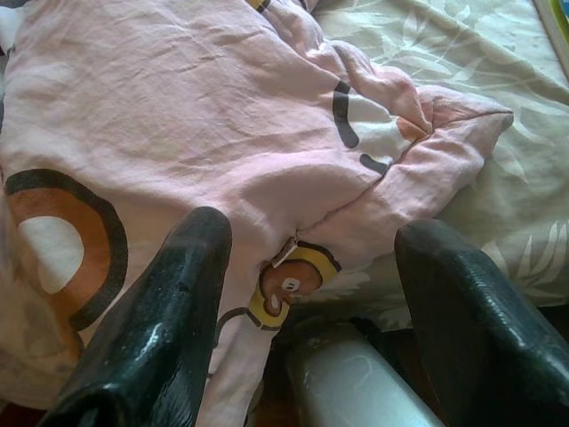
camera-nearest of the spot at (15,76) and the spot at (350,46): the spot at (15,76)
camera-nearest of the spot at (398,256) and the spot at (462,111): the spot at (398,256)
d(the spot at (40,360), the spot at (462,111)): 33 cm
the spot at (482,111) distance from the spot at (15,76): 29 cm
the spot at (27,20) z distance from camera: 24 cm
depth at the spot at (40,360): 24 cm
